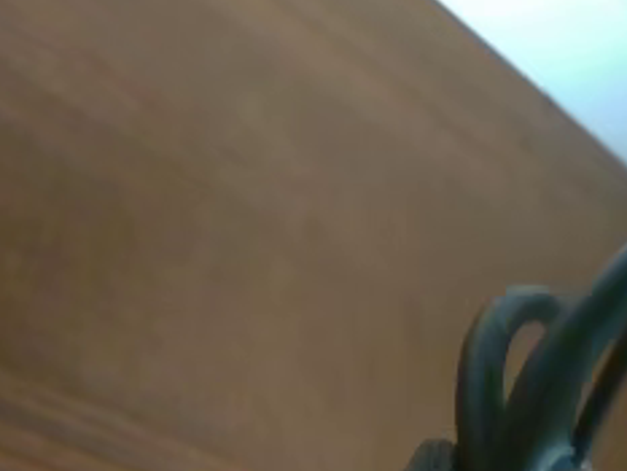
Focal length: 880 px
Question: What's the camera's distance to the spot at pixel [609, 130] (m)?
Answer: 0.754 m

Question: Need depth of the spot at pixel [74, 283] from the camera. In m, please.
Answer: 0.400 m

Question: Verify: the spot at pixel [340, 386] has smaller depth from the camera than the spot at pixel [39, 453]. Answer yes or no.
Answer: no

